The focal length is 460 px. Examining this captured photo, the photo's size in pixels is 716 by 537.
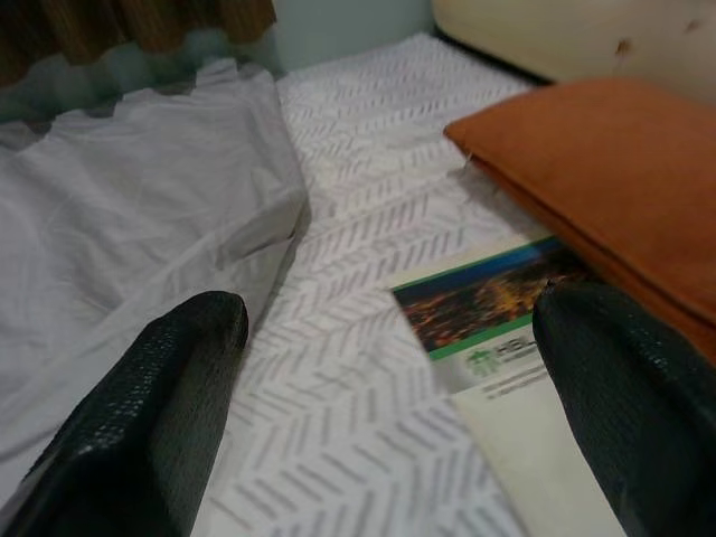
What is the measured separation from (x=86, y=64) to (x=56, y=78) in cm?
12.0

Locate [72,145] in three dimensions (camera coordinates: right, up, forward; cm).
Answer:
(-47.4, 20.1, 73.0)

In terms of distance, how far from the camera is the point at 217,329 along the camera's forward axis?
0.279ft

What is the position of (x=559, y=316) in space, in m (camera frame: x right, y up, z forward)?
(0.039, -0.009, 0.090)

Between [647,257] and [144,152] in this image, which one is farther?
[144,152]

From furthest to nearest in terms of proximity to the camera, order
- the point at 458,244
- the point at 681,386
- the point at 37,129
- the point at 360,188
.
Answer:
the point at 37,129
the point at 360,188
the point at 458,244
the point at 681,386

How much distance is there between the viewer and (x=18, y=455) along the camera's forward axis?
0.296 metres

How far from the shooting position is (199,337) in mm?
76

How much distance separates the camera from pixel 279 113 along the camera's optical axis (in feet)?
2.471

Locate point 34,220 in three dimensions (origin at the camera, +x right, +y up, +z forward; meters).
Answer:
(-0.420, 0.061, 0.572)

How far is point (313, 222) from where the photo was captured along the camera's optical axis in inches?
21.40

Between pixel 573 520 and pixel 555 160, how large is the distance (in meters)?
0.294

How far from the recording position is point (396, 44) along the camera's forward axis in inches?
37.57

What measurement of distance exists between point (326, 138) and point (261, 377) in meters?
0.432

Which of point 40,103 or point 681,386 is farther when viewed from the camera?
point 40,103

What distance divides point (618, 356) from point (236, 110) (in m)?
0.791

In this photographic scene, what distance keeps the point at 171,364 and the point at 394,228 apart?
45.1 cm

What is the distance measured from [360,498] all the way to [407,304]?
17.4 centimetres

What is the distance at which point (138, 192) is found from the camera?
603 millimetres

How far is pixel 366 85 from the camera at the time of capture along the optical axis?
826mm

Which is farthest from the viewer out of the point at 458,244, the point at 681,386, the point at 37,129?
the point at 37,129

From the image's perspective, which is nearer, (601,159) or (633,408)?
(633,408)

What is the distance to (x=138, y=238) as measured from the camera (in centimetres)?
52.8
